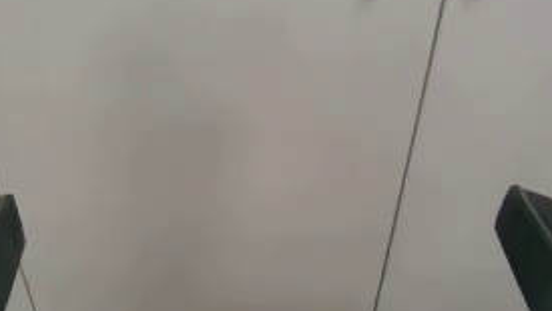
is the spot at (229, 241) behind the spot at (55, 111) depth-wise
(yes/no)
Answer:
Yes
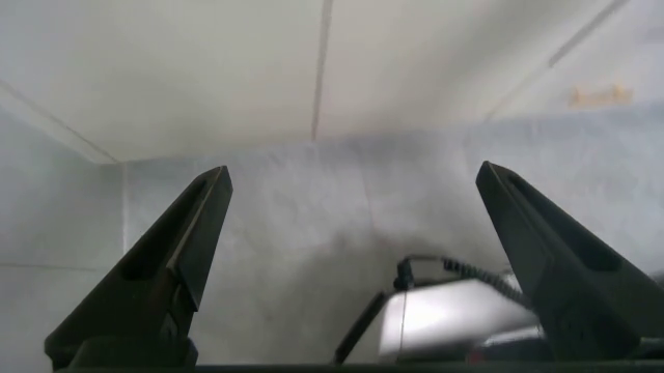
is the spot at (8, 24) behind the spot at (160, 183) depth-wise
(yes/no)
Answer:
No
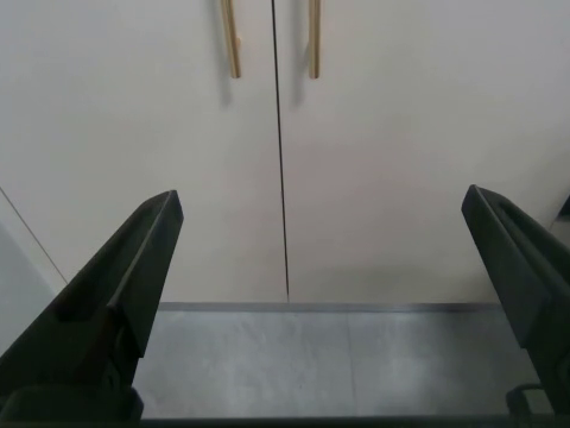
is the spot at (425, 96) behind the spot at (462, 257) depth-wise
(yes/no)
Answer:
No
